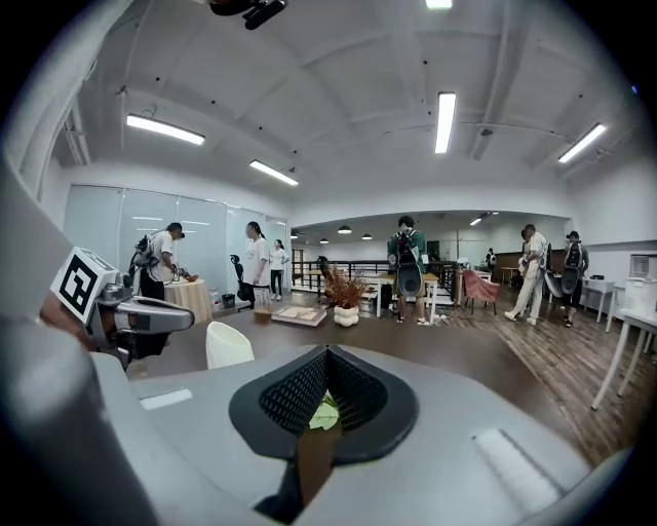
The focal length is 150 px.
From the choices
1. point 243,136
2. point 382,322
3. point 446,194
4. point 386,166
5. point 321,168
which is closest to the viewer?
point 382,322

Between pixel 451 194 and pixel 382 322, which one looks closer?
pixel 382 322

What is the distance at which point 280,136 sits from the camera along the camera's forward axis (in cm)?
271.1

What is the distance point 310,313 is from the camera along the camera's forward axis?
2.377 feet

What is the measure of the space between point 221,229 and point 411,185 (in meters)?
4.509

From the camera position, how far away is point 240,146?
8.765 feet

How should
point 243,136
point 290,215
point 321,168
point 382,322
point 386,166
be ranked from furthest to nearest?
point 290,215 → point 321,168 → point 386,166 → point 243,136 → point 382,322

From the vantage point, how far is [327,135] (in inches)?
108.71

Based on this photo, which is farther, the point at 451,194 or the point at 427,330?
the point at 451,194

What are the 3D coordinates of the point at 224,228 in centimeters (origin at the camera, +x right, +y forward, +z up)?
(-239.0, 314.9, 86.3)

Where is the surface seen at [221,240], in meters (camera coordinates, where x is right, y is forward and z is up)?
(-2.414, 3.094, 0.568)

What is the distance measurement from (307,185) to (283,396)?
5.187 meters

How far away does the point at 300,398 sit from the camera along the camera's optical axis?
0.069 m

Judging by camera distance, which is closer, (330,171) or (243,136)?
(243,136)

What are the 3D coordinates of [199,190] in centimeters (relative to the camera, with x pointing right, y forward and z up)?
(-277.5, 260.1, 163.3)

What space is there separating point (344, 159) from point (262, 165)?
2.186 metres

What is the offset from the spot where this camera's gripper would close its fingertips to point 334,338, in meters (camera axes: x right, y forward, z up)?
(0.030, 0.436, -0.215)

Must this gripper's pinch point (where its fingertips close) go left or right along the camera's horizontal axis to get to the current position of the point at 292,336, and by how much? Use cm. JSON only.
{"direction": "left", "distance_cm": 12.9}

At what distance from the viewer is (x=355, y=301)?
62.5cm

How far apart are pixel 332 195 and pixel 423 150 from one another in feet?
8.563

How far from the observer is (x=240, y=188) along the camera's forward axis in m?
3.450

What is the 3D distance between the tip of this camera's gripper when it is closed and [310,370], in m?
0.028

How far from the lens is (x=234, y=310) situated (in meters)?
2.963

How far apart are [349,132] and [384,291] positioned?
3394 millimetres

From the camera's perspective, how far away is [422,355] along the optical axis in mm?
386

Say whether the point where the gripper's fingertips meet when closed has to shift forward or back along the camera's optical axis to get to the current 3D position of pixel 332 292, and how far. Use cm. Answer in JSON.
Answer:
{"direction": "forward", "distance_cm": 52.6}

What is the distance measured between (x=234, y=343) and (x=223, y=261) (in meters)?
3.730
